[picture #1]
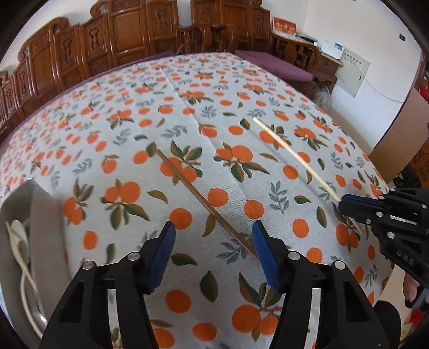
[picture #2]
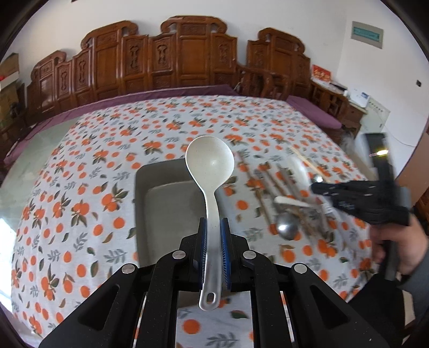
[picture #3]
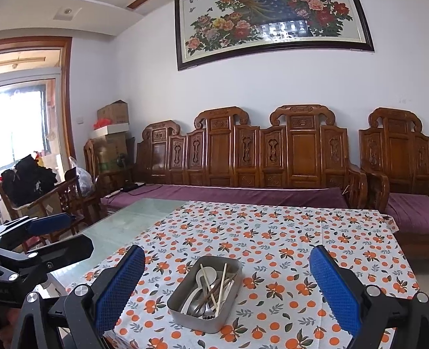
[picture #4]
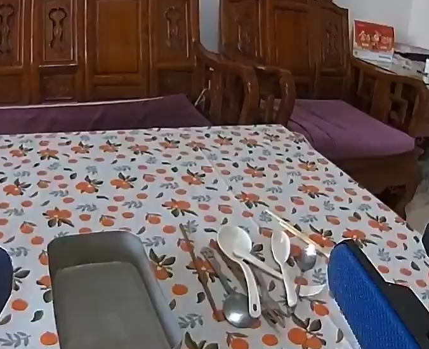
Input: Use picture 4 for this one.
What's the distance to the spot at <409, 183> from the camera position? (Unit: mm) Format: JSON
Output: {"estimate_mm": 1500}
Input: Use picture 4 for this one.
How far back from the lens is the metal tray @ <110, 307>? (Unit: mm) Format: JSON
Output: {"estimate_mm": 449}
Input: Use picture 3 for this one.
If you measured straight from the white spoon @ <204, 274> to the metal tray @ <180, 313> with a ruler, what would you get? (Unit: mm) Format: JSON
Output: {"estimate_mm": 163}
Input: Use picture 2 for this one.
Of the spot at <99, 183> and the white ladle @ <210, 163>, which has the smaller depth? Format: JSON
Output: {"estimate": "white ladle @ <210, 163>"}
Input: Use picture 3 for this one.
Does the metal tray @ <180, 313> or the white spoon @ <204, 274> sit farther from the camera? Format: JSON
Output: {"estimate": "white spoon"}
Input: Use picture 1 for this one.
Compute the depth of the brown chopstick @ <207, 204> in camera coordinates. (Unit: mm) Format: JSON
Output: {"estimate_mm": 158}
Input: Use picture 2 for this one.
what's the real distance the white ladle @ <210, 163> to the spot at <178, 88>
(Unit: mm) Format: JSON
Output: {"estimate_mm": 1137}
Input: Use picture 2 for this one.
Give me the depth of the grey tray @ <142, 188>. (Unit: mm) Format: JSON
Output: {"estimate_mm": 247}
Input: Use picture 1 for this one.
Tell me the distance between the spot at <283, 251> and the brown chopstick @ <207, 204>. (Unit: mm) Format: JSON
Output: {"estimate_mm": 92}
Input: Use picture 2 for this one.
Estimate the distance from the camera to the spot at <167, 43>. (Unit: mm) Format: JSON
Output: {"estimate_mm": 896}
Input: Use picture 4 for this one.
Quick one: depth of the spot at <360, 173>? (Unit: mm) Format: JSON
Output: {"estimate_mm": 1352}
